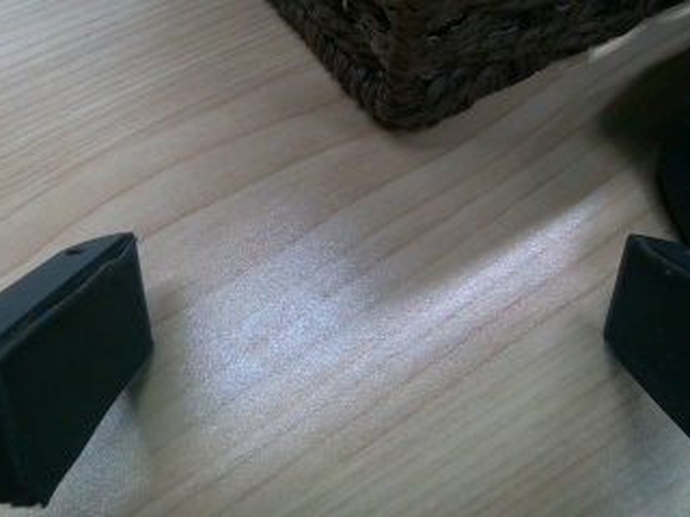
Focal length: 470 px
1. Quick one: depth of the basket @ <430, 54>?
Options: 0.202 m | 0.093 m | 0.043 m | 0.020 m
0.093 m
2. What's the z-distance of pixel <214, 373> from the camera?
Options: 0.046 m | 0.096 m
0.096 m
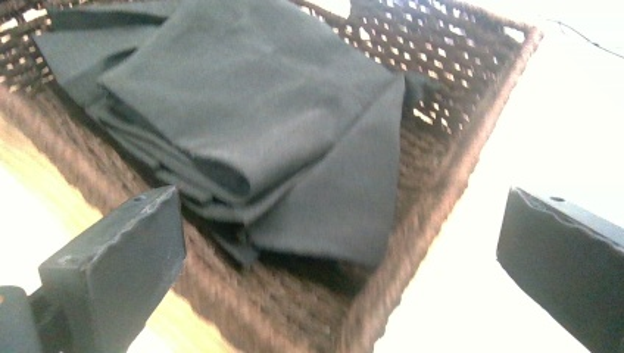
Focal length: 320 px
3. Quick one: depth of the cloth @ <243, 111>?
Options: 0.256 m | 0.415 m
0.256 m
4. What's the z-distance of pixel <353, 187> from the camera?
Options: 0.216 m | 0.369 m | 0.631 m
0.216 m
